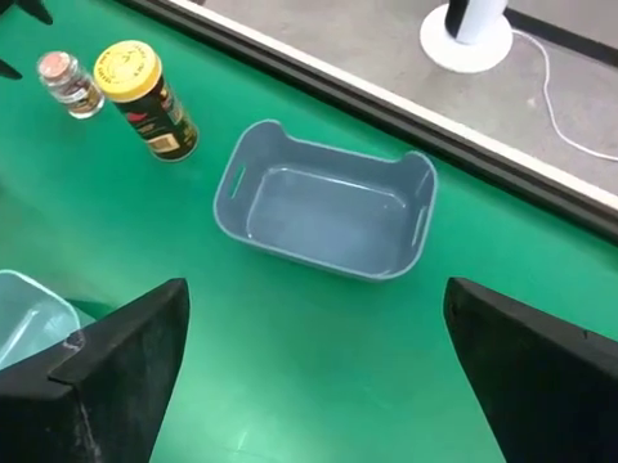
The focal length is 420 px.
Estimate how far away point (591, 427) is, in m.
0.07
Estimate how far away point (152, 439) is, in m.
0.08
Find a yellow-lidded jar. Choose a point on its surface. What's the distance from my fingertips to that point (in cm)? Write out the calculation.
Where the fingertips would meet: pixel (328, 300), depth ~ 10.9 cm
Yellow-lidded jar: pixel (128, 72), depth ~ 31.0 cm
Ahead = object depth - fingertip depth = 31.0 - 10.9 = 20.1 cm
Right of the fingertips ~ -13.0 cm
Down from the fingertips ~ -13.6 cm
Straight-line distance = sqrt(ahead**2 + right**2 + down**2) = sqrt(20.1**2 + (-13.0)**2 + (-13.6)**2) = 27.5 cm
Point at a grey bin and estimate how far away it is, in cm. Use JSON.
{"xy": [328, 206], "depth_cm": 36.7}
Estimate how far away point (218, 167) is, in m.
0.40
